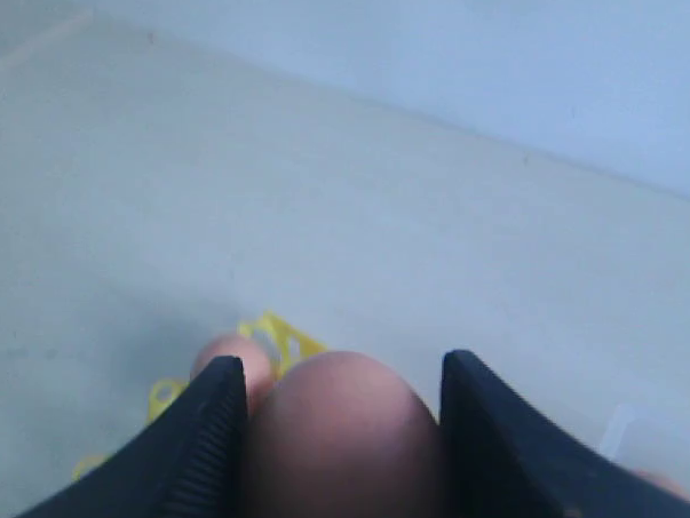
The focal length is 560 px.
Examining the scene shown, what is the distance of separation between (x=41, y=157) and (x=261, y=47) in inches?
9.42

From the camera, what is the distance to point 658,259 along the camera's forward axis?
1.277 feet

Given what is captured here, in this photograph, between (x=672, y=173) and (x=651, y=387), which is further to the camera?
(x=672, y=173)

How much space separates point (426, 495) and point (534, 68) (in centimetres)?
39.8

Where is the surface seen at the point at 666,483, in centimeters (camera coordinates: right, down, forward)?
(14.7, 10.2, 26.7)

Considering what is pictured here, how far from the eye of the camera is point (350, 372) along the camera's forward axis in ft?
0.345

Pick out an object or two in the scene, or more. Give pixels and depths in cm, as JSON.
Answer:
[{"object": "brown egg", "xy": [342, 444], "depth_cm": 9.3}]

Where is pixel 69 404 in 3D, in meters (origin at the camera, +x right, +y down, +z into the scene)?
(-0.172, 0.091, 0.356)

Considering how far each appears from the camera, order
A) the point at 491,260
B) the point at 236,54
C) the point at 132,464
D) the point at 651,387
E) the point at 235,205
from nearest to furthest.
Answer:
1. the point at 132,464
2. the point at 651,387
3. the point at 491,260
4. the point at 235,205
5. the point at 236,54

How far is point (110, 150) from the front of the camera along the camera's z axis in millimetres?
527

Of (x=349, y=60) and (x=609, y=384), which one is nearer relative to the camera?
(x=609, y=384)

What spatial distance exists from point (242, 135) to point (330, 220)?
0.479 ft

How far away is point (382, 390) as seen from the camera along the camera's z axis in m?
0.103

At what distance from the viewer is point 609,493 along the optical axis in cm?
6.9

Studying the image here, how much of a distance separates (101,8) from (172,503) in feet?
2.522

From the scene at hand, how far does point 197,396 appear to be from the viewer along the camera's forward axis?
0.098m

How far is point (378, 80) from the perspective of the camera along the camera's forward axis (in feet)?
1.695

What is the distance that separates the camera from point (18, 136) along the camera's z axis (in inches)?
21.82
